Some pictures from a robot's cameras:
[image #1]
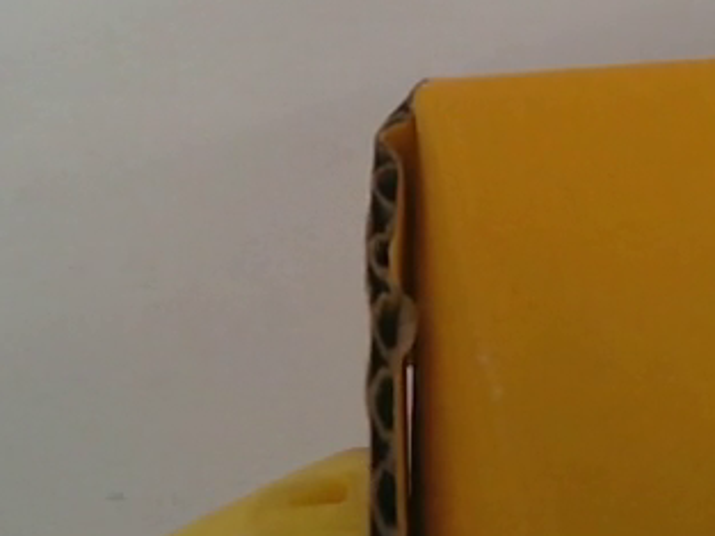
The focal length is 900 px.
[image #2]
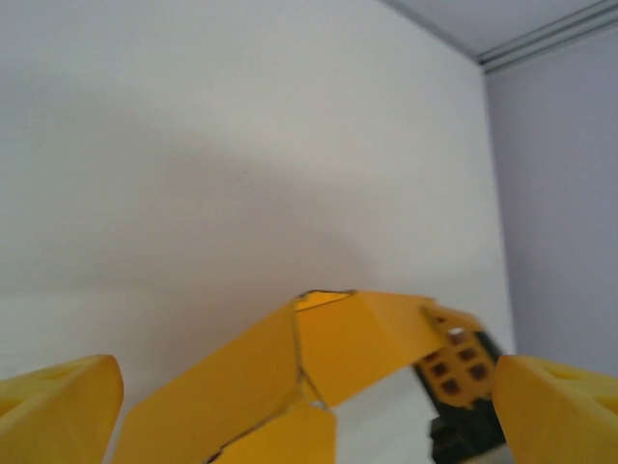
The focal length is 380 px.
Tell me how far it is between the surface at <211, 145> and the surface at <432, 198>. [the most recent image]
31.8 cm
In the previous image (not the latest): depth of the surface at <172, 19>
18.3 cm
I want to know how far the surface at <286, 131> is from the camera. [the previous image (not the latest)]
17.1 cm
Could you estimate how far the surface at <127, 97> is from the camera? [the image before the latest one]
17.5 cm
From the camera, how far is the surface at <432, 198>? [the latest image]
49.4 cm
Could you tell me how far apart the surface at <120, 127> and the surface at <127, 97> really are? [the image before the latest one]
0.7 cm
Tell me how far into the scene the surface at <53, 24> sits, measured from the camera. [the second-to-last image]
18.2 cm
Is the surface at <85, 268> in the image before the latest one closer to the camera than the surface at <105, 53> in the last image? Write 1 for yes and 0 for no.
1
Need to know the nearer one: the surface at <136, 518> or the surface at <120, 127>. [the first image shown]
the surface at <136, 518>
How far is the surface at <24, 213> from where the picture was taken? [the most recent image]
20.0 cm
